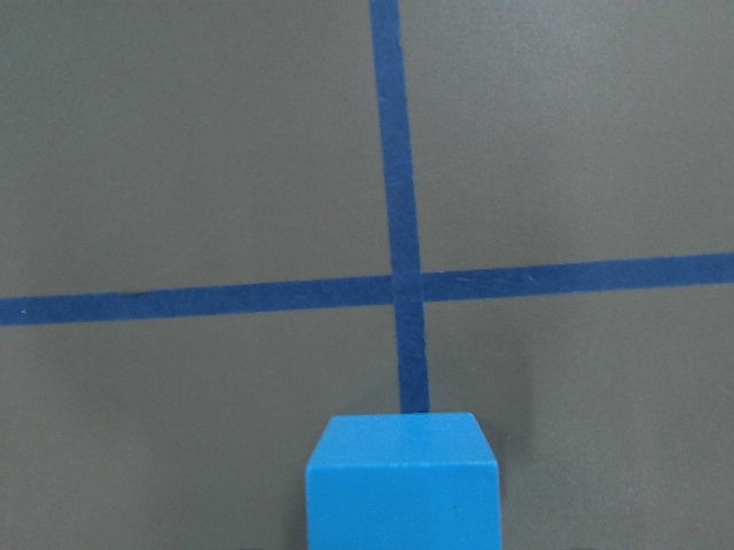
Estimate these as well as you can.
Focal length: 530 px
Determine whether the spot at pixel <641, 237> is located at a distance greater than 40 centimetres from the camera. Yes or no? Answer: No
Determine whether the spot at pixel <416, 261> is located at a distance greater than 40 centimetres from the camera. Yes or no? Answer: No
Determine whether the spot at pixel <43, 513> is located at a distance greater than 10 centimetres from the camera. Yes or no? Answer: Yes
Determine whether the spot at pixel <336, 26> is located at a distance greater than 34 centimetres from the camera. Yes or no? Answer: No
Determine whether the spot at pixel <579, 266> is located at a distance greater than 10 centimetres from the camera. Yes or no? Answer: Yes
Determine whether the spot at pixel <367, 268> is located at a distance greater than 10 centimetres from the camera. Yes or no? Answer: Yes
